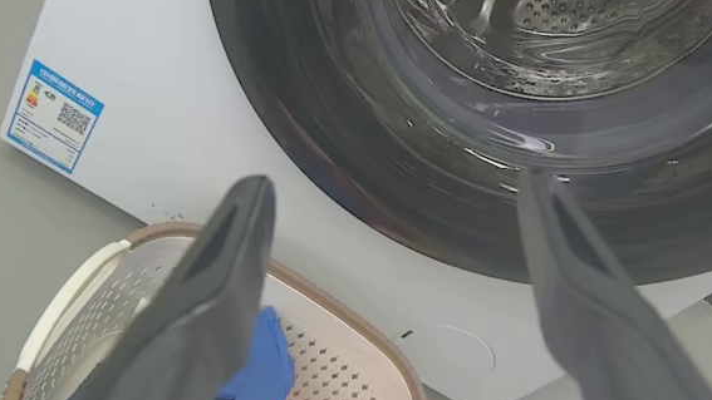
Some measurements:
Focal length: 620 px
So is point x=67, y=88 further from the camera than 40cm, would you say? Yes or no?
Yes
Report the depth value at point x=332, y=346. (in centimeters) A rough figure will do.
Its depth is about 59cm.
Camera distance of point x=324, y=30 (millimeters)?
Approximately 439mm.
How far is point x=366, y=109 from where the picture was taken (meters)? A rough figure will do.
It's about 0.47m away.
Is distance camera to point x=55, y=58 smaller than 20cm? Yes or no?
No
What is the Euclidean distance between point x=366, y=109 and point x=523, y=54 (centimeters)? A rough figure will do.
14cm
